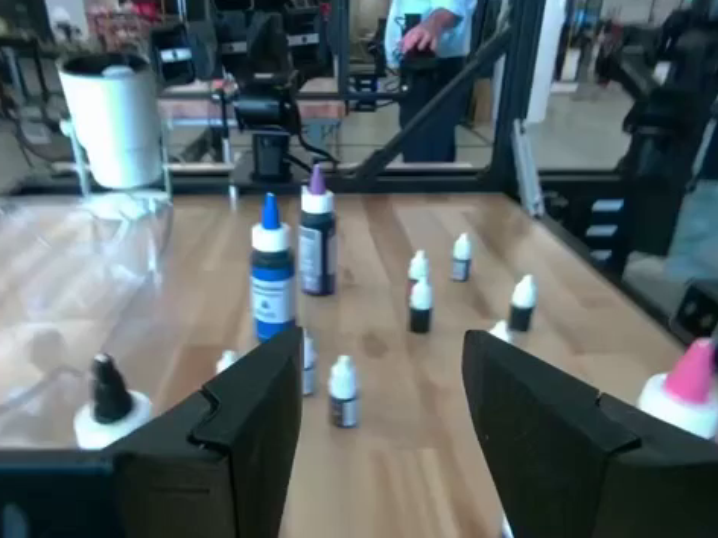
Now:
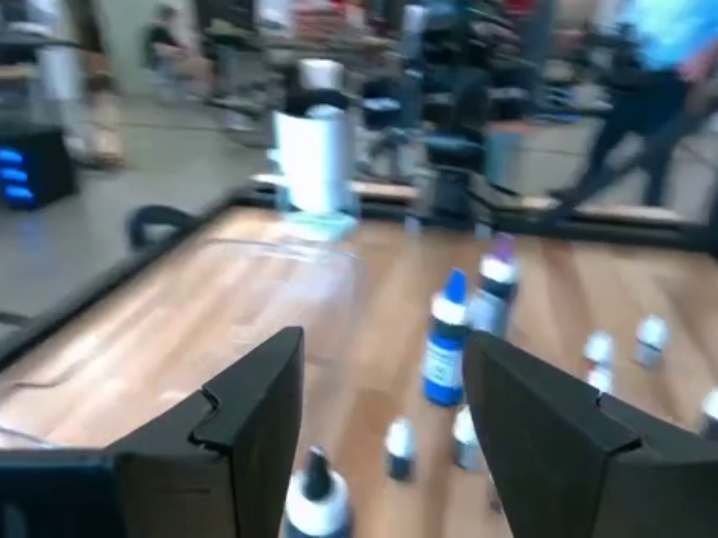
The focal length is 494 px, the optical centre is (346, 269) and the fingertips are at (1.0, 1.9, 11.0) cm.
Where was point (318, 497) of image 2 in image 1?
[118, 416]
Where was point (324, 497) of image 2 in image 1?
[122, 418]
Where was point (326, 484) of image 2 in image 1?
[125, 405]
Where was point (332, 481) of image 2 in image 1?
[134, 402]
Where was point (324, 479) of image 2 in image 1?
[122, 399]
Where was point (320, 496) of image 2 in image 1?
[117, 418]
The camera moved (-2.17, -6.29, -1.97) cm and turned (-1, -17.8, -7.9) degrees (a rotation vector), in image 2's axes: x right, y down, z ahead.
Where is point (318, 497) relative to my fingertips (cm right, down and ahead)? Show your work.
Same point in image 1: (118, 416)
Lens distortion: small
With the camera's turn undone = (118, 416) rotated by (1, 17.8, 7.9) degrees = (270, 374)
Disparity in y = 374 − 497 = -123 px
Pixels from centre = 374 − 269 = 105 px
Depth = (focal length × move down − pixels from centre × move ahead) ÷ disparity = (494 × (-6.29) − 105 × (-1.97)) ÷ (-123) = (-3107.26 − (-206.85)) ÷ (-123) = -2900.41 ÷ (-123) = 23.6 cm
Right of the camera = (x − centre x) × depth ÷ focal length = (318 − 346) × 23.6 ÷ 494 = -1.3 cm
Down from the camera = (y − centre y) × depth ÷ focal length = (497 − 269) × 23.6 ÷ 494 = 10.9 cm
Offset = (right, down, depth) − fingertips = (-1.3, 10.9, 23.6) − (1.0, 1.9, 11.0) = (-2.3, 9.0, 12.6) cm
Between the fingers? no
